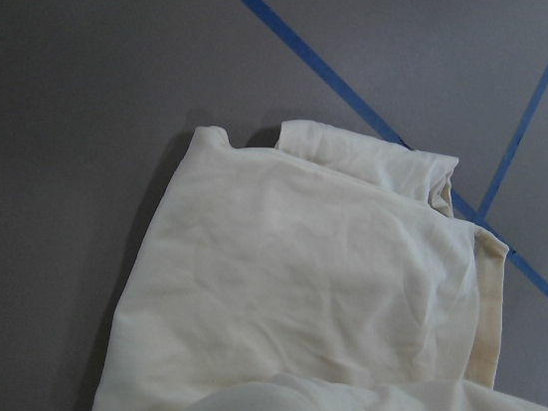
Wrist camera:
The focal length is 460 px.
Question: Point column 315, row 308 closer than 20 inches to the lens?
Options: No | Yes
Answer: Yes

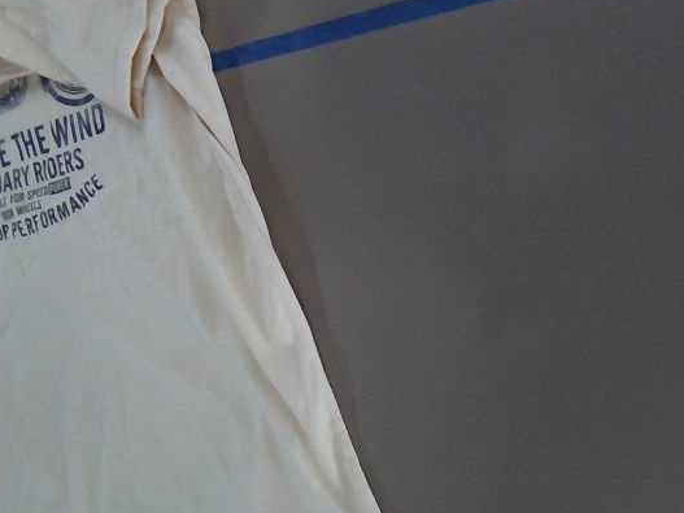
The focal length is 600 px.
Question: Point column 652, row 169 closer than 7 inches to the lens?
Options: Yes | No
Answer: No

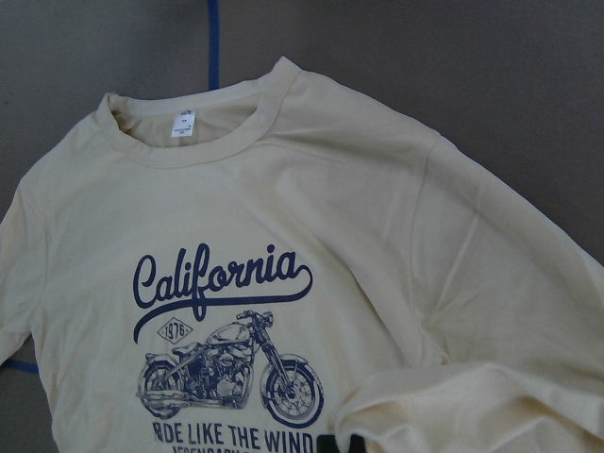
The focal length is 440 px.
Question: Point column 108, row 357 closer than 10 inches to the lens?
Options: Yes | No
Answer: No

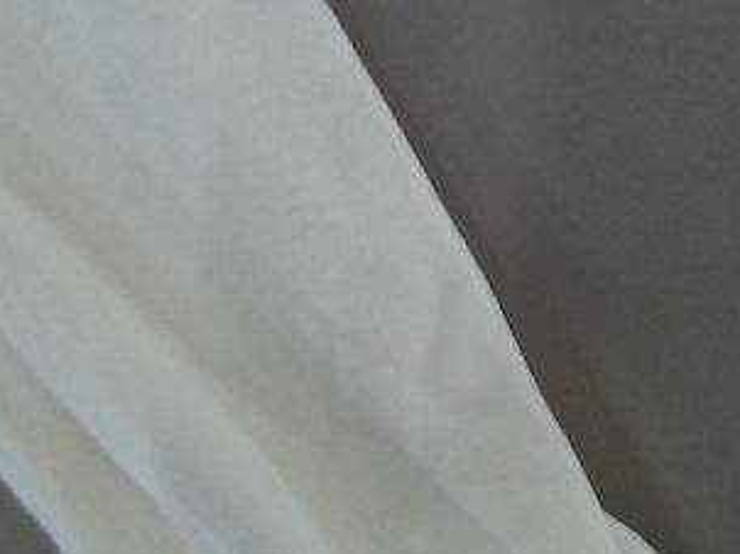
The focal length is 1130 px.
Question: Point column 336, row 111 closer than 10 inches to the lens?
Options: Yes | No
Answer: Yes

